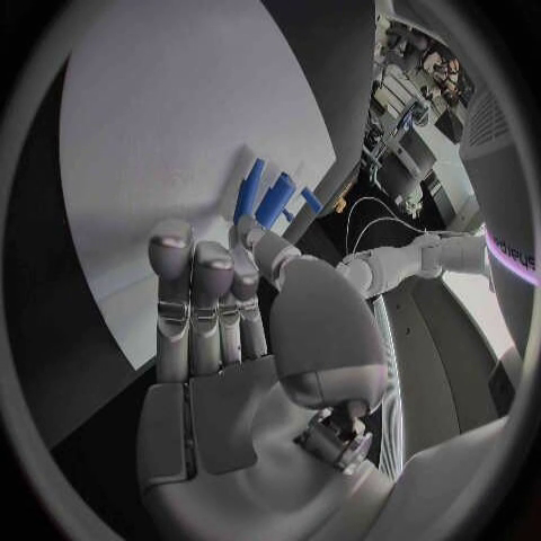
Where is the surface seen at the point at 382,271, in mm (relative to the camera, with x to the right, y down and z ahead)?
(326, 2, 353)

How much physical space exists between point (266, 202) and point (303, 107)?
3.35 inches

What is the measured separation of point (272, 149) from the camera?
0.126m

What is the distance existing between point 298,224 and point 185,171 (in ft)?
1.488

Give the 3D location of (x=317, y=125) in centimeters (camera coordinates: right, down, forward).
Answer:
(6.1, -13.9, 14.5)

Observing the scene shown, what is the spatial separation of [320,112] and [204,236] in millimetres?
179

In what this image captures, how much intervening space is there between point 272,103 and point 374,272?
1.377ft

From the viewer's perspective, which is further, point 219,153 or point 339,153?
point 339,153

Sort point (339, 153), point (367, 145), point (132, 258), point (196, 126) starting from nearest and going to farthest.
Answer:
point (196, 126) → point (132, 258) → point (339, 153) → point (367, 145)

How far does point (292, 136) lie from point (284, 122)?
0.025 m

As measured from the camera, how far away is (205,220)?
0.129 metres

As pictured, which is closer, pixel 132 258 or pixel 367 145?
pixel 132 258

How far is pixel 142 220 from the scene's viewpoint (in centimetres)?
7.5

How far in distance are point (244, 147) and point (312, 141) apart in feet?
0.382

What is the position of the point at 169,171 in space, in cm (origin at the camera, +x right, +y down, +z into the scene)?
(-5.7, -4.6, 7.1)

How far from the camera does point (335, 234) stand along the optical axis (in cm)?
309.3

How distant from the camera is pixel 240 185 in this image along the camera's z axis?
0.120m

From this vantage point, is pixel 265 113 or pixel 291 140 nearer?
pixel 265 113

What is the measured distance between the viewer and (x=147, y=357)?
0.682 feet

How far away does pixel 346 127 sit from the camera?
0.214 meters

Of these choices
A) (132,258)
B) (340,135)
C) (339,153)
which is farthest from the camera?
(339,153)

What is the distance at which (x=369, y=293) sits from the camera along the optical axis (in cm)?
37.1

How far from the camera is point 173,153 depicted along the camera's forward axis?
65 millimetres
